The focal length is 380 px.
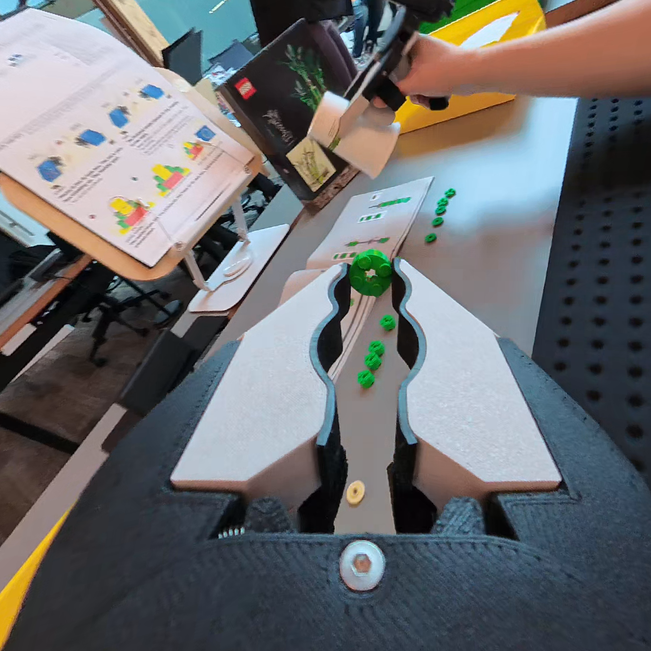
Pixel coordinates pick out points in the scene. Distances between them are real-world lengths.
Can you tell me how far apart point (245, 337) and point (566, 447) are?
0.244ft

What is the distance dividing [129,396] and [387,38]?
58.8 centimetres

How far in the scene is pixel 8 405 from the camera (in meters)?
3.524

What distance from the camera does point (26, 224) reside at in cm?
378.6

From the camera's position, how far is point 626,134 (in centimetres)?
36.6

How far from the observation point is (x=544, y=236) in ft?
1.249

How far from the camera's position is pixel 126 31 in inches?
110.83

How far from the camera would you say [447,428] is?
0.235 feet

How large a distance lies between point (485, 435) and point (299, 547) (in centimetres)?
3.7

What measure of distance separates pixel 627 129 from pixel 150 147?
0.664 meters

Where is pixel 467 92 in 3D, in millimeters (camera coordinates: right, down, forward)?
(174, -286, 426)

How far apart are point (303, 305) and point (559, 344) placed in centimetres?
26.0

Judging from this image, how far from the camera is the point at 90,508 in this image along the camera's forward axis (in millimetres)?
68

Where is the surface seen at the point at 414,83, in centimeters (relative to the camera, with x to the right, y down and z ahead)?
(11.2, -30.0, 43.8)

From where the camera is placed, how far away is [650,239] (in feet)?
0.928

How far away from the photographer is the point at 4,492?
253.3 cm

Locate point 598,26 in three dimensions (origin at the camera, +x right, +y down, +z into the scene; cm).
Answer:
(25.9, -28.4, 31.1)
